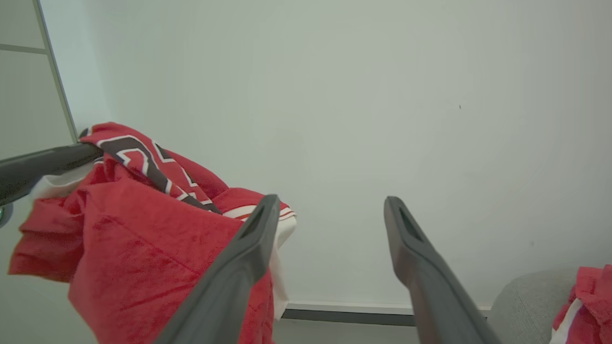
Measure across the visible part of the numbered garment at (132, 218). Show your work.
Physical size ≈ 11.6 cm
Edge pixels: (72, 302), (179, 155)
Apparent size = sqrt((179 - 72)^2 + (302 - 155)^2) = 182 px
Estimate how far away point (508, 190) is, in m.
0.60
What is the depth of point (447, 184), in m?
0.63
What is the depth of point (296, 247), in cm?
78.6
